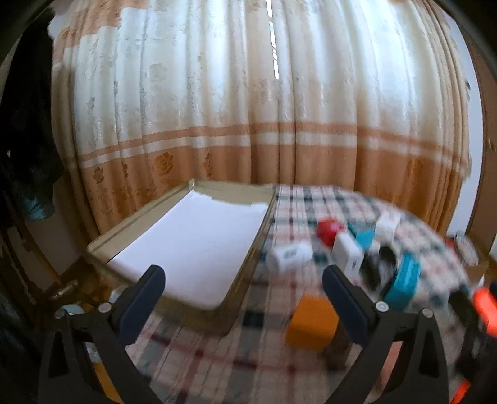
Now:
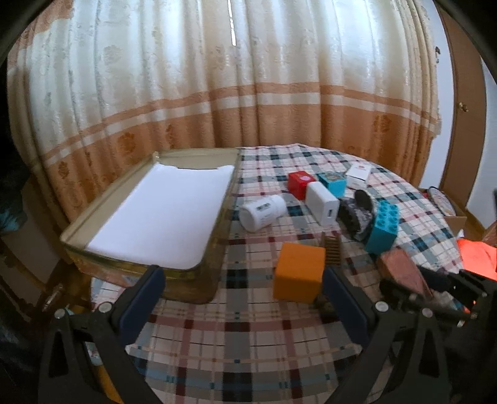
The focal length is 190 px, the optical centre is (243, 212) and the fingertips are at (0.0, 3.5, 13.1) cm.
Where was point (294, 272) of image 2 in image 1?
[308, 325]
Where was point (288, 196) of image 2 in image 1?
[316, 242]
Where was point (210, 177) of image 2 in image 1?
[243, 214]
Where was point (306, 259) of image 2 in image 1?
[322, 313]
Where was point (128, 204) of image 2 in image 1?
[158, 228]
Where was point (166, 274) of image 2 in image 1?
[187, 308]
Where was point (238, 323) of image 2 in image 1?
[246, 360]
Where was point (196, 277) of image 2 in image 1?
[215, 316]
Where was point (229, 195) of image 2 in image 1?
[259, 235]
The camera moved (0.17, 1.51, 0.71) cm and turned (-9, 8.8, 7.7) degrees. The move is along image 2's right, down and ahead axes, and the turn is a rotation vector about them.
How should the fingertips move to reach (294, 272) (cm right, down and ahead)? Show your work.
In image 1: (308, 325)
Lens distortion: too large to triangulate
Depth by eye ≈ 14.0 cm
Right of the camera ≈ 4.0 cm
Down from the camera ≈ 4.7 cm
Offset = (right, down, depth) - fingertips = (4.0, 4.7, 14.0) - (0.0, 3.5, 13.1) = (4.0, 1.2, 0.9) cm
Between the fingers? maybe
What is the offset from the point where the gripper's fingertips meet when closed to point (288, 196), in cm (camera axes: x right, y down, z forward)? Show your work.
In image 1: (316, 242)
Lens distortion: small
Without the rotation = (316, 242) rotated by (9, -8.8, -7.7) degrees = (285, 204)
Shift in y = 204 - 196 = 8 px, too small to triangulate
Depth by eye ≈ 29.7 cm
Right of the camera ≈ 7.3 cm
Down from the camera ≈ -2.6 cm
Offset = (right, down, depth) - fingertips = (7.3, -2.6, 29.7) - (0.0, 3.5, 13.1) = (7.3, -6.1, 16.6) cm
Between the fingers? no
